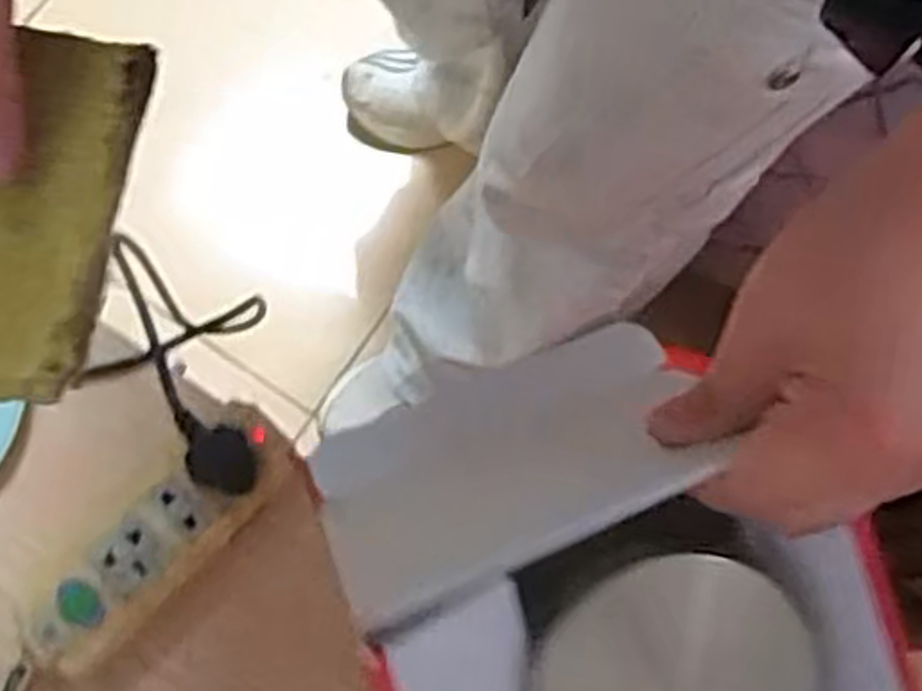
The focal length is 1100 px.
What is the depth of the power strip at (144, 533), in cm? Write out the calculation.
Endpoints: (269, 423), (37, 680)
Physical size ≈ 17.7 cm
Size in pixels = √((269 - 37)² + (680 - 423)²) = 346 px
Distance from the camera = focal length · physical size / size in pixels = 1100 · 17.7 / 346 = 56.3 cm
